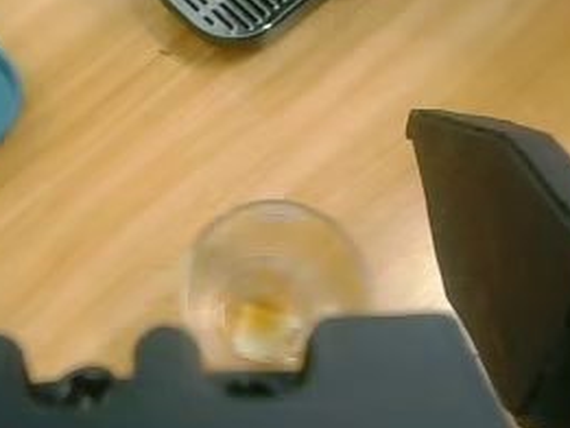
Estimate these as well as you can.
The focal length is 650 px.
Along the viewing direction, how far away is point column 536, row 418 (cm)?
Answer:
9.4 cm.
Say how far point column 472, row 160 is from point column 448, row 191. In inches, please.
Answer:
0.3 in.
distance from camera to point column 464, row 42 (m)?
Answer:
0.381 m.
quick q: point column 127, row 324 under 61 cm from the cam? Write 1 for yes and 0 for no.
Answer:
1
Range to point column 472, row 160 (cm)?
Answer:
10.7 cm.
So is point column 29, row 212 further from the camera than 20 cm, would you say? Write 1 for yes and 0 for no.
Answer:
1
